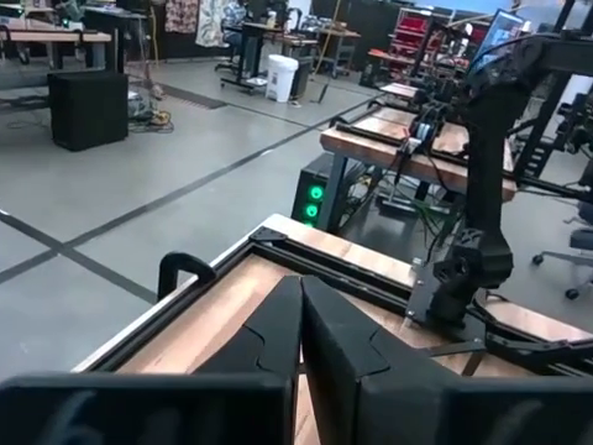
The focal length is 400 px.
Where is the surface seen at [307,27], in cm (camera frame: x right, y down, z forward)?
(13.8, -269.0, 555.1)

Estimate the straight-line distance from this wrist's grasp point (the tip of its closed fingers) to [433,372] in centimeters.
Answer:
5.6

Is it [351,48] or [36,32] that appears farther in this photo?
[351,48]

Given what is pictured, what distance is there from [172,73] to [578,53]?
254.53 inches

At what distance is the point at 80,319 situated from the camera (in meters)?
1.644

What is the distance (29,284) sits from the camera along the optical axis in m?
1.761

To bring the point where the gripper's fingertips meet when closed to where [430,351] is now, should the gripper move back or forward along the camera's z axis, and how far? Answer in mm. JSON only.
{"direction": "forward", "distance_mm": 528}

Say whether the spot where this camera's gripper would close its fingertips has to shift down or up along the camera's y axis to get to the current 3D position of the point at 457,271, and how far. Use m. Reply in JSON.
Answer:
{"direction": "down", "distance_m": 0.058}

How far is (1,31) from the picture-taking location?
2636 millimetres

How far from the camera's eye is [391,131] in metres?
1.925

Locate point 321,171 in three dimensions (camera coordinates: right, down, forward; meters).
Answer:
(0.135, -0.281, 2.222)

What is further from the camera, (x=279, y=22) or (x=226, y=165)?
(x=279, y=22)

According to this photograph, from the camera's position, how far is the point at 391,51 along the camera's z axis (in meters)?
5.407

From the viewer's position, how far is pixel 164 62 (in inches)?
247.70

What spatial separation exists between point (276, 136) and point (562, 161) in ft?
9.842

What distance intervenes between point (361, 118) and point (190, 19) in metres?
4.579

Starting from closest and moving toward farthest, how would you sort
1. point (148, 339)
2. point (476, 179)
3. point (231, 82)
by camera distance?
1. point (148, 339)
2. point (476, 179)
3. point (231, 82)

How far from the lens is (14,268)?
1.831 m

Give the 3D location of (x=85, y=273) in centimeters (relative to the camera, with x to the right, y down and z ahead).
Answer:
(-104.7, 25.5, 190.6)

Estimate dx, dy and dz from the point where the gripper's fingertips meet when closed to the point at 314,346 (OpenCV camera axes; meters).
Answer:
(0.002, 0.006, -0.025)

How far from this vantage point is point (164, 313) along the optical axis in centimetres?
57.9

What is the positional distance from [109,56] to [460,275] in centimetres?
404.5

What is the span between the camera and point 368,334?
72 millimetres

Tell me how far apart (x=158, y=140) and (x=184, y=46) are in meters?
3.213

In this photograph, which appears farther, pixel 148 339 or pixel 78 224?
pixel 78 224

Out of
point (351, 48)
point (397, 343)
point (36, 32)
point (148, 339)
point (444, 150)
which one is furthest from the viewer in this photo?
point (351, 48)

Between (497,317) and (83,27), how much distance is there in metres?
4.039
